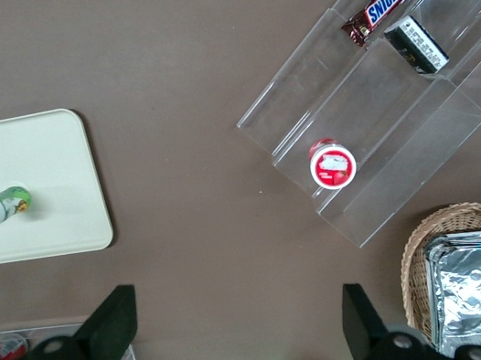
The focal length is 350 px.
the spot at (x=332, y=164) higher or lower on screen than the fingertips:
higher
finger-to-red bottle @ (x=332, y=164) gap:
29.5 centimetres
